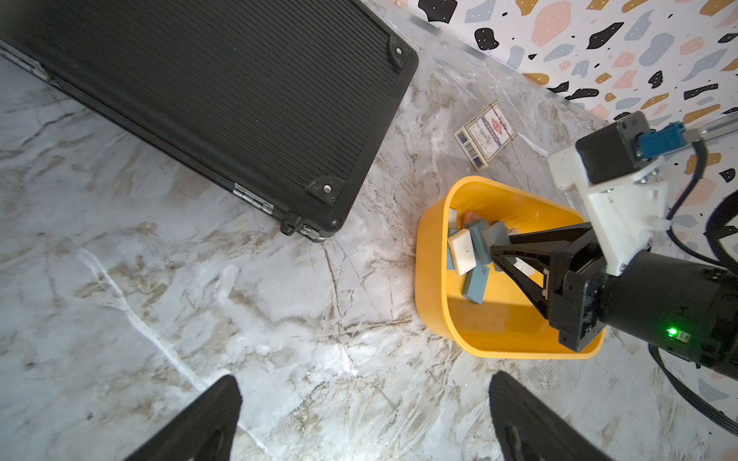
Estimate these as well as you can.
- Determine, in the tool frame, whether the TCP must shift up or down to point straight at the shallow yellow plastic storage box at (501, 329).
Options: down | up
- down
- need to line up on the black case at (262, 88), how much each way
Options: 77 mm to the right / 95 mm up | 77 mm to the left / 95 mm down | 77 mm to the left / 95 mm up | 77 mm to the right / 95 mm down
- 77 mm to the left / 95 mm up
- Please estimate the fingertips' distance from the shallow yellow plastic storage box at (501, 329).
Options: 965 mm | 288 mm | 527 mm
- 288 mm
